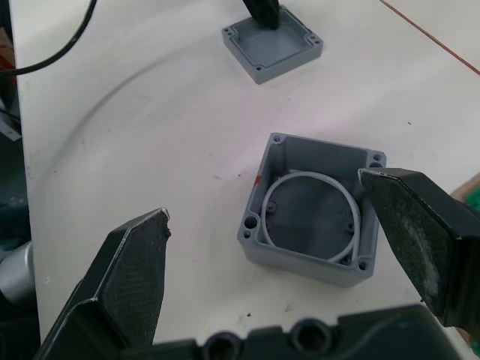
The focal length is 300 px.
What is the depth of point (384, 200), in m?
0.089
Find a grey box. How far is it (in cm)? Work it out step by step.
Pixel: (267, 52)
Endpoints: (237, 58), (305, 26)
Apparent span = √((305 - 237)² + (58 - 26)²) = 75 px
True span ≈ 7.5 cm
Distance = focal length × true span / apparent span = 300 × 7.5 / 75 = 30.0 cm
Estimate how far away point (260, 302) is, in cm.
17.5
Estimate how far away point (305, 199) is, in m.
0.194
